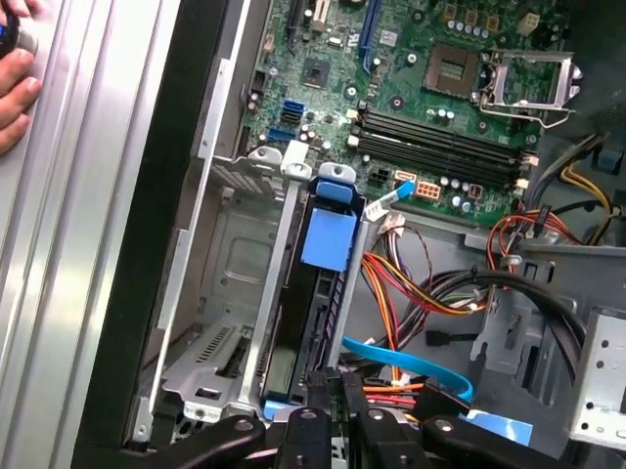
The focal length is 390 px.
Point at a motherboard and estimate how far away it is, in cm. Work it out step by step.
Location: (377, 82)
Endpoints: (259, 55), (537, 116)
Apparent size = √((537 − 259)² + (116 − 55)²) = 285 px
True size ≈ 23.4 cm
Depth = focal length × true size / apparent size = 390 × 23.4 / 285 = 32.0 cm
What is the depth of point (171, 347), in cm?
25.9
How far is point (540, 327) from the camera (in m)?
0.333
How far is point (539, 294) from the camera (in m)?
0.250
